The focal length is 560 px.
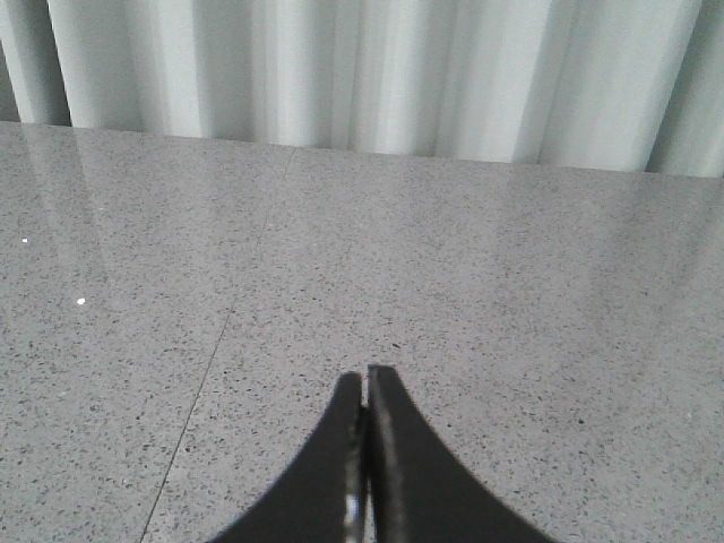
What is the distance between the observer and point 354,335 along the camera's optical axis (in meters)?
0.399

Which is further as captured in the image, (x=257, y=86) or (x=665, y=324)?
(x=257, y=86)

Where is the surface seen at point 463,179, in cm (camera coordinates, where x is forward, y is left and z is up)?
(64.5, -12.1, 9.1)

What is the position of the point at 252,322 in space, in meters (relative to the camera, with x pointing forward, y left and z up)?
(0.402, 0.076, -0.047)

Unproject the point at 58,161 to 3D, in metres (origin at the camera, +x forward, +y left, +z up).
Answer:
(0.609, 0.325, 0.105)

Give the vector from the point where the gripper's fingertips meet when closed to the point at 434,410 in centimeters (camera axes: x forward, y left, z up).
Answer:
(22.9, -4.4, -6.2)

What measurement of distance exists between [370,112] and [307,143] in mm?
88

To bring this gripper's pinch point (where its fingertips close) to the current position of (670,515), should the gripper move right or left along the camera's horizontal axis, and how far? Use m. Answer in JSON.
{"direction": "right", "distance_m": 0.162}

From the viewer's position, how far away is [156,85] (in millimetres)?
678

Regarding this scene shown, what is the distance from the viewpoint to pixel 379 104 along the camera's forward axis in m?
0.674

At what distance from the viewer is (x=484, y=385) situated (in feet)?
1.204

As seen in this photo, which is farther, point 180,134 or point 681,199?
point 180,134

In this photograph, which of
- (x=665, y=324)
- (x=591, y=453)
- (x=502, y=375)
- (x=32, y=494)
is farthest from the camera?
(x=665, y=324)

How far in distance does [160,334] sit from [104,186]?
0.251 meters

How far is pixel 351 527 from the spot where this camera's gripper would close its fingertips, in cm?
5.2

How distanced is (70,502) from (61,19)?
0.554m

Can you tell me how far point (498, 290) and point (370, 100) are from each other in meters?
0.324

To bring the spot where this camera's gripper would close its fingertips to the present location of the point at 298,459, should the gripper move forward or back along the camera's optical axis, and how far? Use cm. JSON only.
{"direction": "back", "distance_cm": 3.6}

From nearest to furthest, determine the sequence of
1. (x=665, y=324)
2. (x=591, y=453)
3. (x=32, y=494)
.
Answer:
(x=32, y=494), (x=591, y=453), (x=665, y=324)

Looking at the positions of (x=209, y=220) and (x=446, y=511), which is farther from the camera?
(x=209, y=220)

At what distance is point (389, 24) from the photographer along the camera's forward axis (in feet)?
2.041

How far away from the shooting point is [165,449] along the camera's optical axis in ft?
1.014

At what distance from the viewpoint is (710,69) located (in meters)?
0.645

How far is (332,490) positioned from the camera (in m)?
0.072

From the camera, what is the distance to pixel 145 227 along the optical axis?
505 mm

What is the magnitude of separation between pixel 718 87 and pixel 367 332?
54.1 centimetres

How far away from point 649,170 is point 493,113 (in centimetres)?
22.8
